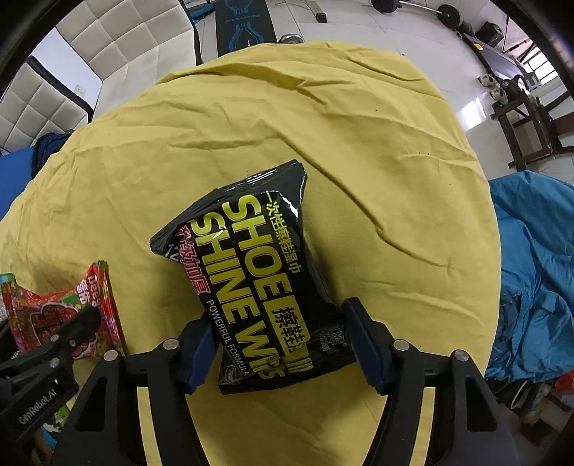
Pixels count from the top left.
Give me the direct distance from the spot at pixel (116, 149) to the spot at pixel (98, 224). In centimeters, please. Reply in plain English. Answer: Best guess: 4.6 cm.
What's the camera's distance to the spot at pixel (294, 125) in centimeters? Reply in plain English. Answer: 9.4 cm from the camera.
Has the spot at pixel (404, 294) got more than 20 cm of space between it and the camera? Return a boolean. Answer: false
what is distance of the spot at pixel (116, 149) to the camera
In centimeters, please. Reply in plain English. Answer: 9.7 cm or so.
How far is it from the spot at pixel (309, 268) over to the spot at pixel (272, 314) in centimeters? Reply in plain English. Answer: I'd say 2.3 cm.
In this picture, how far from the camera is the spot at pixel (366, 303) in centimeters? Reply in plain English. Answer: That's 9.2 cm.
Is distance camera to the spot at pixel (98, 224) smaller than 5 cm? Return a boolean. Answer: false
